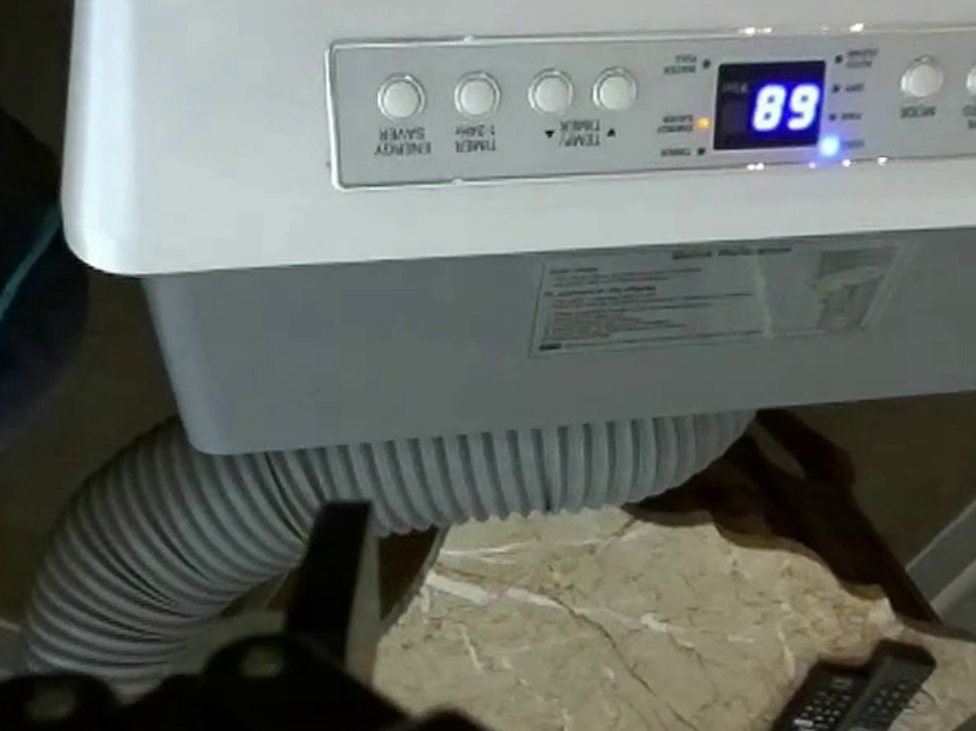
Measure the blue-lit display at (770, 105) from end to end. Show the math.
Actual size ≈ 3.9 cm
Opposite edges: (715, 106), (821, 105)
Size in pixels = √((821 − 715)² + (106 − 105)²) = 106 px
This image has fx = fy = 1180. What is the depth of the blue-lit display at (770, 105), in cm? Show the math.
Distance from the camera = focal length × actual size ÷ size in pixels = 1180 × 3.9 ÷ 106 = 43.4 cm
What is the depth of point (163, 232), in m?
0.397
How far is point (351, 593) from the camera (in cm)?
13.0
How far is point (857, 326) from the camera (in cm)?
51.7
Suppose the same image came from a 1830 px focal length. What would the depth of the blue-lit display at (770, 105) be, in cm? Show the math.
Distance from the camera = focal length × actual size ÷ size in pixels = 1830 × 3.9 ÷ 106 = 67.3 cm
